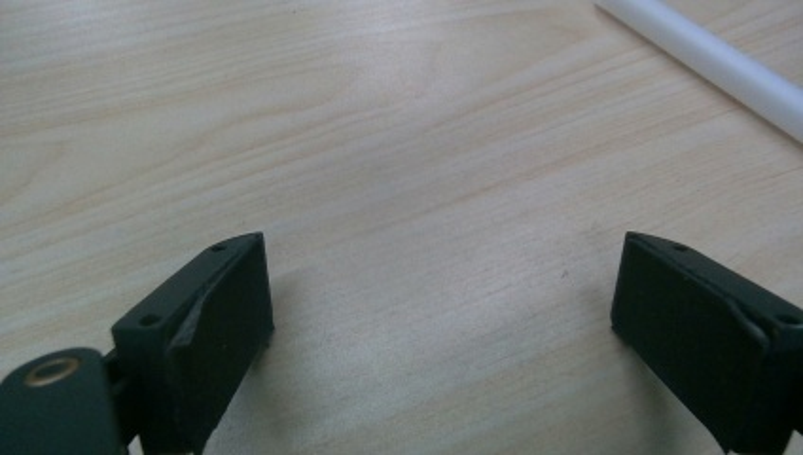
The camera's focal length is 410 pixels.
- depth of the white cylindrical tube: 13.3 cm
